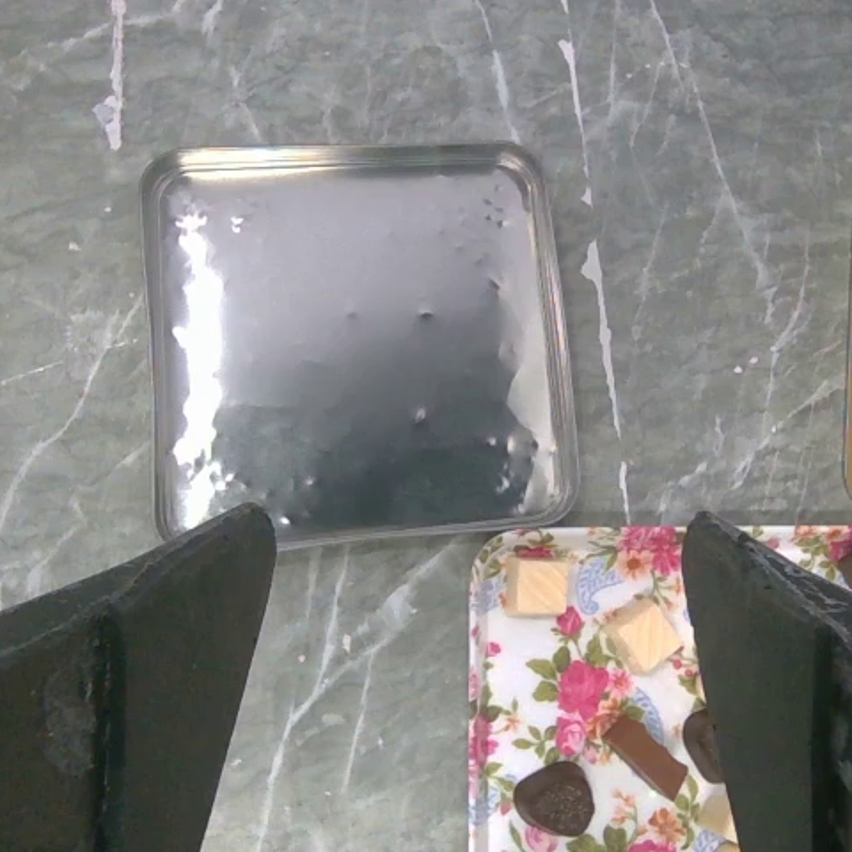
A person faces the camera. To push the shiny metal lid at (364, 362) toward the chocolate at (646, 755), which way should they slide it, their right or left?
left
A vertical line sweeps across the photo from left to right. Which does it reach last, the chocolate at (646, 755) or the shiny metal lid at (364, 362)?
the chocolate
